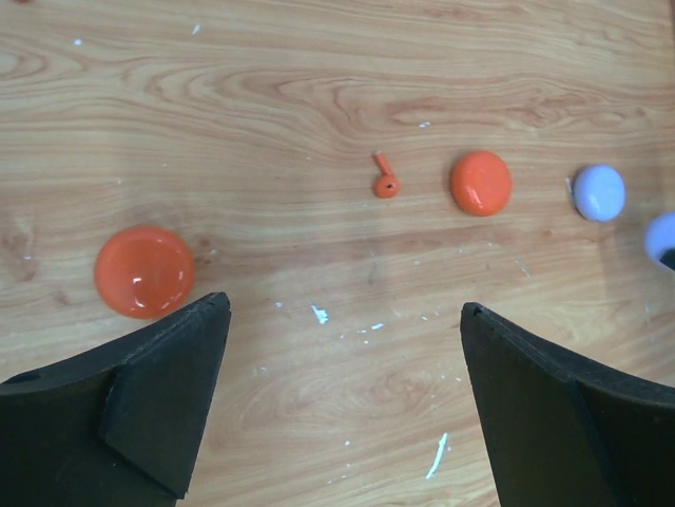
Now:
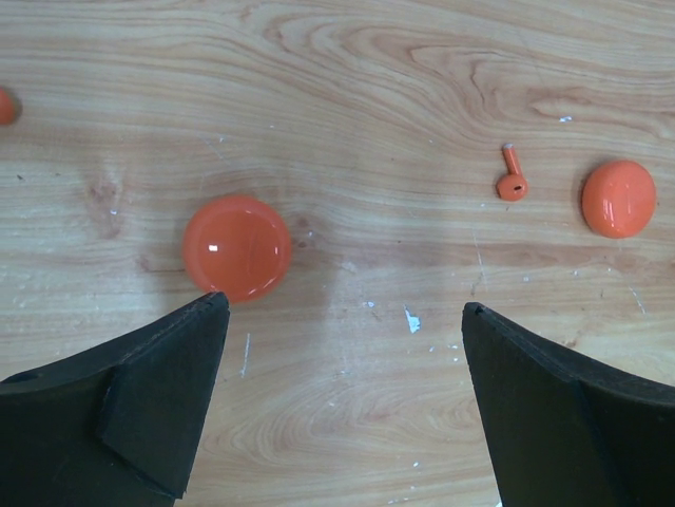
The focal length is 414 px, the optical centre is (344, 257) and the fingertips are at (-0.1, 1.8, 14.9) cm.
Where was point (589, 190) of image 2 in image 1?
[454, 180]
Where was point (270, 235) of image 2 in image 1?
[174, 257]
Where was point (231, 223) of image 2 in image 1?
[137, 251]
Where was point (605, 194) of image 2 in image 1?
[467, 181]
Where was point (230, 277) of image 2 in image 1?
[141, 298]
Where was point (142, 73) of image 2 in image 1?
[39, 135]
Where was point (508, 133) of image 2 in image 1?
[377, 142]
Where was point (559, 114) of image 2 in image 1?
[418, 121]
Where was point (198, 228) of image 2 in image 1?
[107, 260]
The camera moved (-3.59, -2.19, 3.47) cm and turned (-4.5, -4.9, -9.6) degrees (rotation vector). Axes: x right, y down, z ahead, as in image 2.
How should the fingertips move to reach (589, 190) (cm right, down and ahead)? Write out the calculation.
In image 1: (454, 180)
Lens distortion: small
With the camera's turn undone = (454, 180) rotated by (4.5, 4.9, 9.6) degrees = (510, 167)
Disparity in x = 510 - 589 = -79 px
Pixels from centre = 510 - 344 = 166 px
Depth = (focal length × move right - pixels from centre × move ahead) / disparity = (414 × (-3.59) - 166 × 3.47) / (-79) = (-1486.26 - 576.02) / (-79) = -2062.28 / (-79) = 26.1 cm
Right of the camera ≈ 15.6 cm
Down from the camera ≈ -4.3 cm
From the fingertips = (right, down, depth) - fingertips = (15.6, -4.3, 26.1) - (-0.1, 1.8, 14.9) = (15.7, -6.1, 11.2) cm
Between the fingers? no
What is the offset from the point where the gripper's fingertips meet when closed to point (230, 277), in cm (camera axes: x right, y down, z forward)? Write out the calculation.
In image 1: (141, 298)
Lens distortion: small
With the camera's turn undone = (141, 298) rotated by (4.5, 4.9, 9.6) degrees = (182, 234)
Disparity in x = 182 - 230 = -48 px
Pixels from centre = 182 - 344 = -162 px
Depth = (focal length × move right - pixels from centre × move ahead) / disparity = (414 × (-3.59) - (-162) × 3.47) / (-48) = (-1486.26 - (-562.14)) / (-48) = -924.12 / (-48) = 19.3 cm
Right of the camera = (x - centre x) × depth / focal length = (230 - 344) × 19.3 / 414 = -5.3 cm
Down from the camera = (y - centre y) × depth / focal length = (277 - 257) × 19.3 / 414 = 0.9 cm
From the fingertips = (right, down, depth) - fingertips = (-5.3, 0.9, 19.3) - (-0.1, 1.8, 14.9) = (-5.2, -0.9, 4.4) cm
Between the fingers? no
